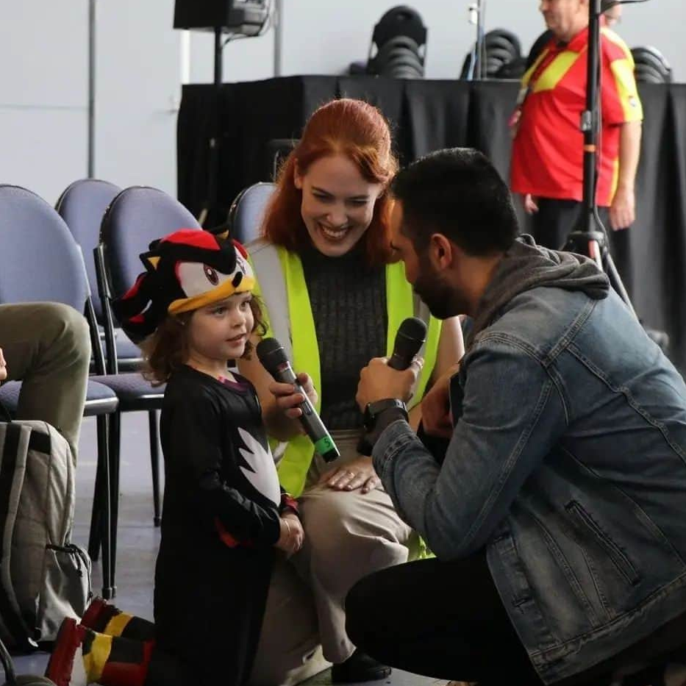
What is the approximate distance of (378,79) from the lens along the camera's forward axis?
1103cm

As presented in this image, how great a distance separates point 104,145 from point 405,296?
1030cm

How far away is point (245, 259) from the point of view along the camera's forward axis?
14.4ft

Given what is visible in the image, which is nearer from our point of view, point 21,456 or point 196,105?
point 21,456

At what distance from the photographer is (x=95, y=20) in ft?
48.6

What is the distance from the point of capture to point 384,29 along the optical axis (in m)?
14.1

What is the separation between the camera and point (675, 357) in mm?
11377

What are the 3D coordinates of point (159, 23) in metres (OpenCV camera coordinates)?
(-1.05, -1.82, 14.94)

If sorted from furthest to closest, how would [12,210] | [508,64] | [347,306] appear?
[508,64]
[12,210]
[347,306]

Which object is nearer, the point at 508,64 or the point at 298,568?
the point at 298,568

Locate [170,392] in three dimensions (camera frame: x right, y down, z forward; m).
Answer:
(-0.28, 0.08, 4.20)

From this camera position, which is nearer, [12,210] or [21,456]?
[21,456]

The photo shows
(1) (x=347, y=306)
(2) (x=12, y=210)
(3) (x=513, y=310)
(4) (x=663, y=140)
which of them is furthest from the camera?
(4) (x=663, y=140)

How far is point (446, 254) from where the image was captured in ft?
11.5

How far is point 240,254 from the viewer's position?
14.4 feet

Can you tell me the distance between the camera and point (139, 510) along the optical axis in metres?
6.90

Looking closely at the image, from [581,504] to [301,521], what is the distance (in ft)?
3.58

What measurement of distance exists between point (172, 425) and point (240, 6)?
8.69 m

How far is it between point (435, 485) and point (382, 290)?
4.77 ft

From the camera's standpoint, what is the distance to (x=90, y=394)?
543cm

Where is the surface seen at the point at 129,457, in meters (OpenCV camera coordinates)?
(-0.68, 0.37, 8.34)

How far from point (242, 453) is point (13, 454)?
0.57 metres

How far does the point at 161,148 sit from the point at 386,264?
34.1 feet
